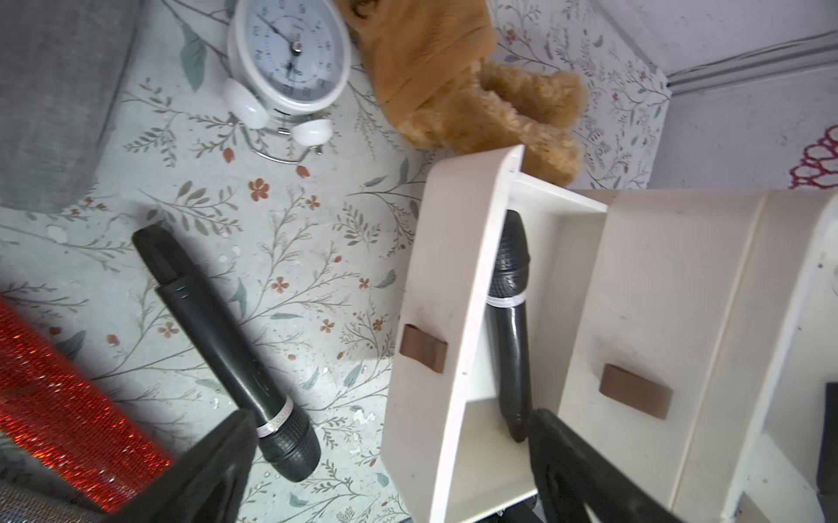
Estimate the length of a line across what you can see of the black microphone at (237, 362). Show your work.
Actual span: about 24.4 cm
Edges: (149, 225), (310, 474)
Span in pixels = sqrt((310 - 149)^2 + (474 - 225)^2) = 297 px
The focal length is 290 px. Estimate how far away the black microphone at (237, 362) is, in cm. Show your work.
Distance = focal length * actual span / span in pixels = 290 * 24.4 / 297 = 23.8 cm
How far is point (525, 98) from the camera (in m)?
0.259
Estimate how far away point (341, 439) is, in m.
0.323
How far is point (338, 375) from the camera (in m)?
0.307
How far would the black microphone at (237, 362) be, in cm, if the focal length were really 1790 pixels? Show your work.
Distance = focal length * actual span / span in pixels = 1790 * 24.4 / 297 = 147.1 cm
